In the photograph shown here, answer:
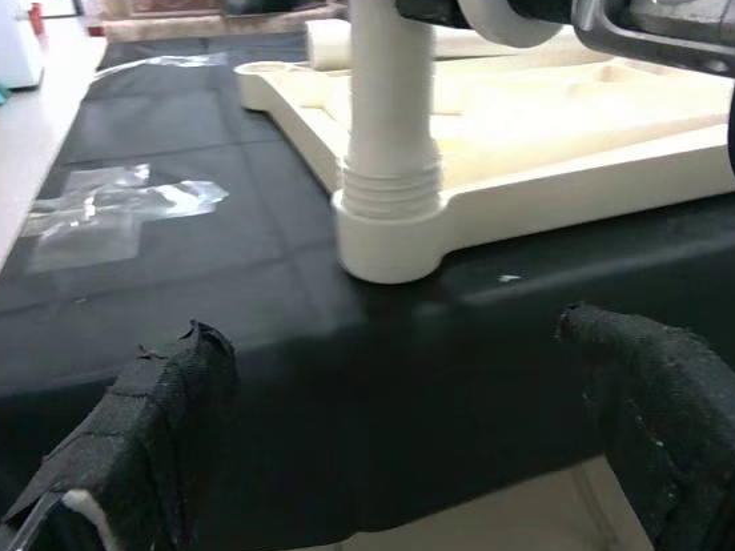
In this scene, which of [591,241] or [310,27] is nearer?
[591,241]

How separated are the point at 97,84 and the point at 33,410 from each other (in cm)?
55.0

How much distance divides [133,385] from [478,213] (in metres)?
0.24

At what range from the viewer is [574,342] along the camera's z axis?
0.326ft

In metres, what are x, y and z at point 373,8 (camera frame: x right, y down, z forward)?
(0.002, -0.107, 0.216)

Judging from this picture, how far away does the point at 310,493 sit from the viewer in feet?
0.92

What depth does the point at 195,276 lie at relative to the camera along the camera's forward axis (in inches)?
11.48

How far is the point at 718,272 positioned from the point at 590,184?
8.6cm

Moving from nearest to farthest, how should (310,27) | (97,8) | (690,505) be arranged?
(690,505) → (310,27) → (97,8)

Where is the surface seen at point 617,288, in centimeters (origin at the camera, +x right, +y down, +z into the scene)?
(13.2, 0.7, 28.5)

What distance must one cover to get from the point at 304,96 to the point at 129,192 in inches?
7.84

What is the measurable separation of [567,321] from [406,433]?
193 millimetres

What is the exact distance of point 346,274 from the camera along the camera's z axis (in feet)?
0.96

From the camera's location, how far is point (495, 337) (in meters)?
0.27

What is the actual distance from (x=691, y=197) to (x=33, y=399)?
1.262ft

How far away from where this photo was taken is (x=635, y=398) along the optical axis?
7.9 centimetres

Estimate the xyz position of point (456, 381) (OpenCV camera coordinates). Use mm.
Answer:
(44, 54, 274)

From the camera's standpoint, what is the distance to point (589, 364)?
0.311 ft

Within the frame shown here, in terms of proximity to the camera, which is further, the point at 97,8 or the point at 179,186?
the point at 97,8

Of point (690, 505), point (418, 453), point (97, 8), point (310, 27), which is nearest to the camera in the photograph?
point (690, 505)

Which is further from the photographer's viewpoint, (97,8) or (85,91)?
(97,8)

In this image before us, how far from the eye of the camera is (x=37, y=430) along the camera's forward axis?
227mm

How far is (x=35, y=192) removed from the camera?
0.39 m
